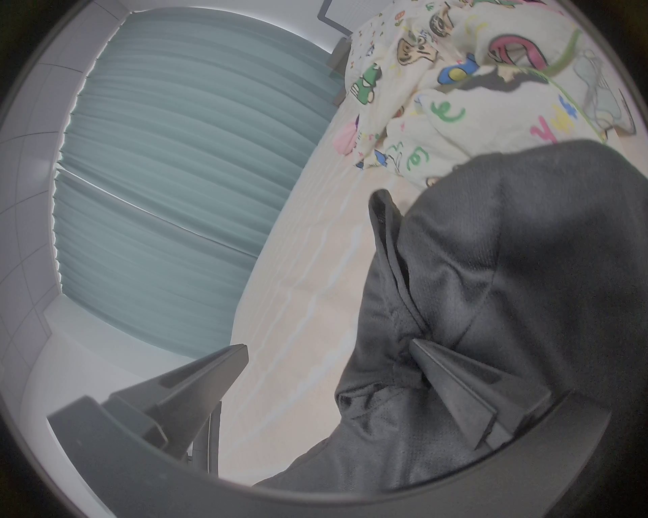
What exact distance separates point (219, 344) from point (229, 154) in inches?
74.12

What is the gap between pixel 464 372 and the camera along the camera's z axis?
0.162 feet

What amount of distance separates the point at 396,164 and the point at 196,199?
1406 mm

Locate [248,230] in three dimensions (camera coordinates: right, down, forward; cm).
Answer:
(-58.0, -23.1, 128.2)

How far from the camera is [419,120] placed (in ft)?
0.28

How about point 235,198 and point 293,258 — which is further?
point 235,198

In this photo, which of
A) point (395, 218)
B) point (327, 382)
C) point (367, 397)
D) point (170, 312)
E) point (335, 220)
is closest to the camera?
point (367, 397)

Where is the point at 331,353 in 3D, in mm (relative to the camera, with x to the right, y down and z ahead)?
(7, 86, 149)

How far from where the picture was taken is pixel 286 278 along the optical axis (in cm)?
35.8

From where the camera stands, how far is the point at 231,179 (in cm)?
108.9

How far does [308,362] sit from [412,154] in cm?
21.5

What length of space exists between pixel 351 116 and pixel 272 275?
53.7cm

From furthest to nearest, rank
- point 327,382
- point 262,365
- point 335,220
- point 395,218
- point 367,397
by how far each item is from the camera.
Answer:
point 262,365, point 335,220, point 327,382, point 395,218, point 367,397

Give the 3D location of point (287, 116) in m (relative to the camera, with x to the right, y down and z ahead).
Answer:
(-0.252, -1.010, 1.005)

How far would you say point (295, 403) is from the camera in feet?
0.53

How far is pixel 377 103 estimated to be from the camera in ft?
0.40

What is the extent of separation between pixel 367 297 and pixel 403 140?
0.12 meters

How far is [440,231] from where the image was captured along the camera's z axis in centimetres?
7.6

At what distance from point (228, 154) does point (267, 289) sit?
1086 millimetres

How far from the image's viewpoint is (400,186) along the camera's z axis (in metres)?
0.15

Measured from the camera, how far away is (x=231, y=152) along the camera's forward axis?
100.7 centimetres

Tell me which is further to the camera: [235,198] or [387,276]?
[235,198]

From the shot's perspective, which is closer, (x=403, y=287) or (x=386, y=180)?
(x=403, y=287)
